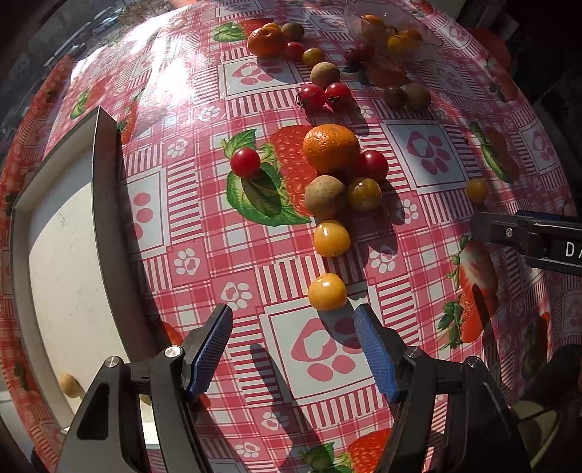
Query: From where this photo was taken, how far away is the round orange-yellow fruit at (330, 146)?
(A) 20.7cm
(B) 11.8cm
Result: B
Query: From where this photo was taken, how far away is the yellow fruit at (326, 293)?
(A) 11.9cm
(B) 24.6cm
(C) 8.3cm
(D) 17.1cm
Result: A
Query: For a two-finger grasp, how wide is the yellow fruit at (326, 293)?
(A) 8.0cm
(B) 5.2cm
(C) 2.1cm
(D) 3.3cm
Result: C
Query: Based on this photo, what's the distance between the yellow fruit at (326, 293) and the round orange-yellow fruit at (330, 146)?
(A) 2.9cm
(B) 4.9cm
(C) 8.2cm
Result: C
